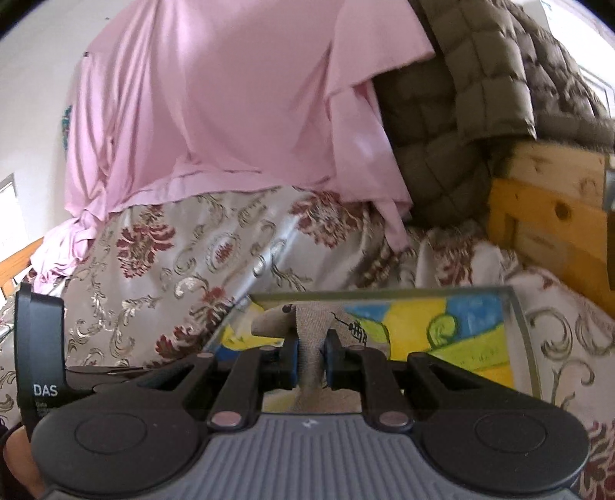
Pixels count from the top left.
Input: Guess how far the small beige cloth drawstring pouch seen at [308, 327] is from the lens. (Unit: meters)
Output: About 0.119 m.
Input: Can you measure the pink sheet seen at [215, 96] to the olive quilted blanket seen at [442, 115] (meters)?
Output: Approximately 0.624 m.
Input: Find the depth of the pink sheet seen at [215, 96]. (Unit: meters)
Output: 0.695 m or so.
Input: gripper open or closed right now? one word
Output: Closed
Input: Is the separation between the olive quilted blanket seen at [442, 115] and the camera under 0.6 m? True or false?
Output: True
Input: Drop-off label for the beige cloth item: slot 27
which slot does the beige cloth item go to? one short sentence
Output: It goes to slot 27.
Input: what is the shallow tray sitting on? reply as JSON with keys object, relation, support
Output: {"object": "tray", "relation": "on", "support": "flowered bedding"}
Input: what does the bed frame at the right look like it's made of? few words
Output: light-coloured wood
